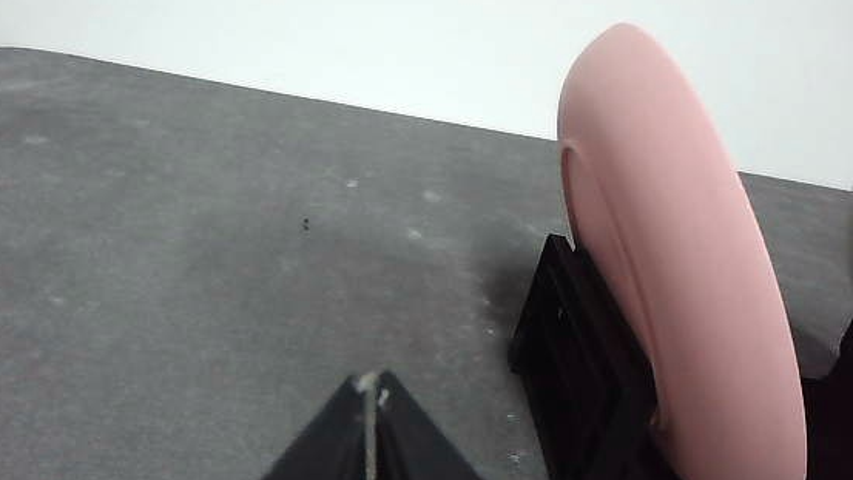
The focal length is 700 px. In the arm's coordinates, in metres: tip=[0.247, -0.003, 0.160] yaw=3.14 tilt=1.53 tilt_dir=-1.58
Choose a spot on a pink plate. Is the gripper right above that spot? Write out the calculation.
Pink plate: at (684, 275)
Where the gripper would land: below the picture
Offset right in the picture ≈ 0.094 m
Offset up in the picture ≈ 0.085 m
Picture right, in the arm's axes = (cos(yaw), sin(yaw)) = (cos(3.14), sin(3.14)) = (-1.000, 0.002)
Picture up, in the arm's axes = (-sin(yaw), cos(yaw)) = (-0.002, -1.000)
Move = offset right × picture right + offset up × picture up = 0.094 × (-1.000, 0.002) + 0.085 × (-0.002, -1.000) = (-0.094, -0.085) m
Target = tip + move = (0.247, -0.003) + (-0.094, -0.085) = (0.153, -0.088) m
Distance to move = √((-0.094)² + (-0.085)²) = 0.127 m
Lined up (within 0.02 m)? 0.127 ≥ 0.02, so no
